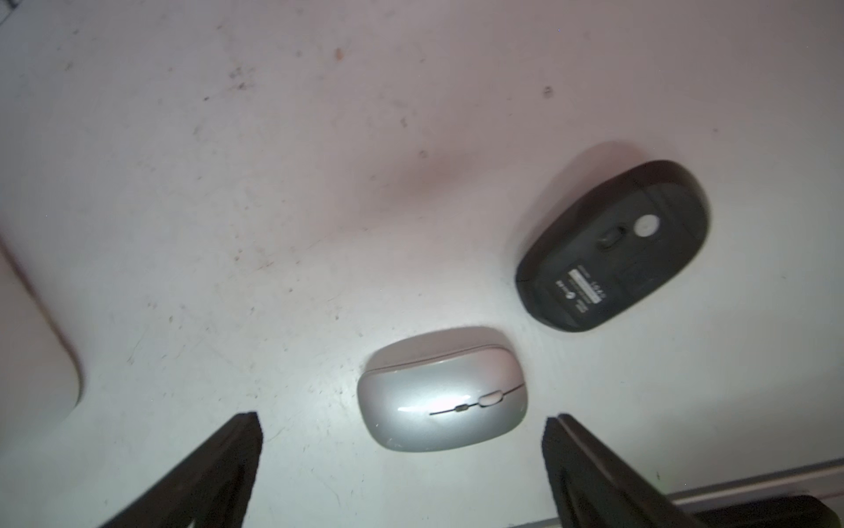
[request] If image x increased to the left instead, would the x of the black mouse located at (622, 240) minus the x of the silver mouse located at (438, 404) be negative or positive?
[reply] Negative
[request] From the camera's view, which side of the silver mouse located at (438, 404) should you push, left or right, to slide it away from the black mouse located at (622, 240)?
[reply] Right
